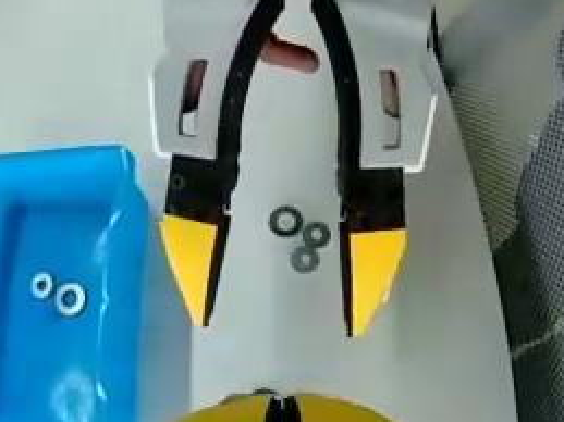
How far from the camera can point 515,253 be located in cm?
27.1

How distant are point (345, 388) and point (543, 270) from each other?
140mm

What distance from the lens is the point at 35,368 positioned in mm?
228

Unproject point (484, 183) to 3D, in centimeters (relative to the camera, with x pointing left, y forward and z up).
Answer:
(-14.1, 29.8, 1.8)

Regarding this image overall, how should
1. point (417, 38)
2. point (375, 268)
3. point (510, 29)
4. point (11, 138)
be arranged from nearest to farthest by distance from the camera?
point (417, 38), point (375, 268), point (510, 29), point (11, 138)

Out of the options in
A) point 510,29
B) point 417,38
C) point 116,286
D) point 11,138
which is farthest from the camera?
point 11,138

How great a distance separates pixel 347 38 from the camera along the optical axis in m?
0.144

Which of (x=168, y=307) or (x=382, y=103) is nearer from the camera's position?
(x=382, y=103)

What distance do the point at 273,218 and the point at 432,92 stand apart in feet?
0.450

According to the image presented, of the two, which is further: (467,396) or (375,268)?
(467,396)

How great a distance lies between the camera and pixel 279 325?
240 mm

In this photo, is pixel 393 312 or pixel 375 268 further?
pixel 393 312

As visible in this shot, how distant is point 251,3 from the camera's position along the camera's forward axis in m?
0.141

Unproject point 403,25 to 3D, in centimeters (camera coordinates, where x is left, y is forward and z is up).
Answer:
(-4.1, 14.1, 6.2)

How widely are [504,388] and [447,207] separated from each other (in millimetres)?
112

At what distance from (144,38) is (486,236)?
287 millimetres

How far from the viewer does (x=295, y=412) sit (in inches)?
4.03

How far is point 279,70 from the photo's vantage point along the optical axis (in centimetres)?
31.2

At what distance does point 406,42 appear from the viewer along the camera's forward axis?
5.65 inches

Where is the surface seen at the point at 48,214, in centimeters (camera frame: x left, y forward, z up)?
(15.0, 27.0, -0.3)

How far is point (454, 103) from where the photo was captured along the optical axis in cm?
31.9

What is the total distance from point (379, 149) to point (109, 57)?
0.261 meters

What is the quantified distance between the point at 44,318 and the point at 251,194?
147 millimetres
